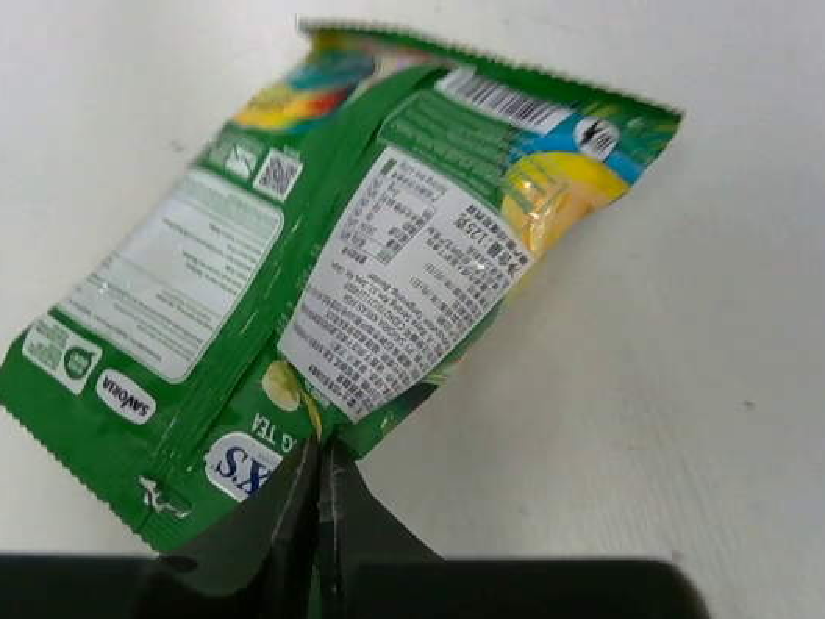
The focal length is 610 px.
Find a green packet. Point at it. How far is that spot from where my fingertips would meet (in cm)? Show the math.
Where the fingertips would meet: pixel (321, 452), depth ≈ 14.9 cm
Green packet: pixel (327, 258), depth ≈ 16.0 cm
Ahead = object depth - fingertip depth = 16.0 - 14.9 = 1.1 cm
Right of the fingertips ≈ 0.1 cm
Down from the fingertips ≈ -4.9 cm
Straight-line distance = √(ahead² + right² + down²) = √(1.1² + 0.1² + (-4.9)²) = 5.0 cm
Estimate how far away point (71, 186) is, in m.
0.252
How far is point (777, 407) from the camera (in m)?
0.164
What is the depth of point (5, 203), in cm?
26.3
